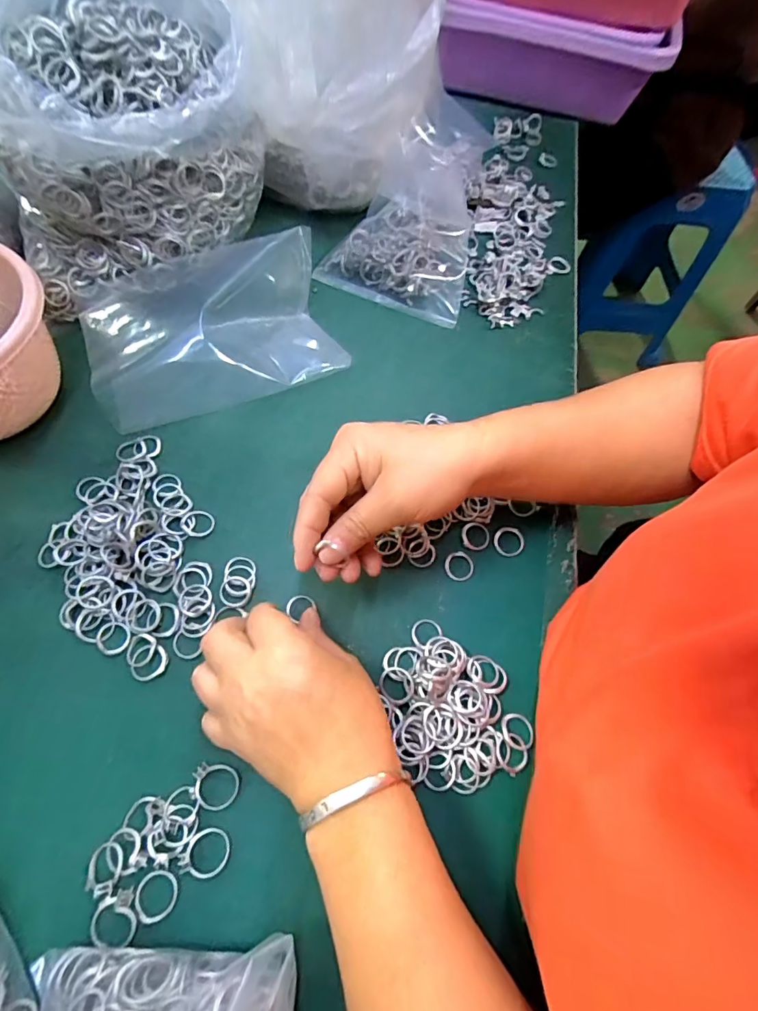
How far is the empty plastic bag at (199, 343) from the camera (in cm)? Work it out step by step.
Opposite edges: (89, 367), (309, 302)
Real size ≈ 19.0 cm
Size in pixels = sqrt((309 - 89)^2 + (367 - 302)^2) = 229 px
Focal length ≈ 470 px
Depth = focal length * real size / size in pixels = 470 * 19.0 / 229 = 39.0 cm
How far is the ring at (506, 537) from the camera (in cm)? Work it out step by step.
Opposite edges: (493, 542), (524, 542)
Real size ≈ 2.3 cm
Size in pixels = 524 - 493 = 31 px
Depth = focal length * real size / size in pixels = 470 * 2.3 / 31 = 34.9 cm
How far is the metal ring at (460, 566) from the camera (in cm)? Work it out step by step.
Opposite edges: (459, 550), (459, 582)
Real size ≈ 2.3 cm
Size in pixels = 582 - 550 = 32 px
Depth = focal length * real size / size in pixels = 470 * 2.3 / 32 = 33.8 cm
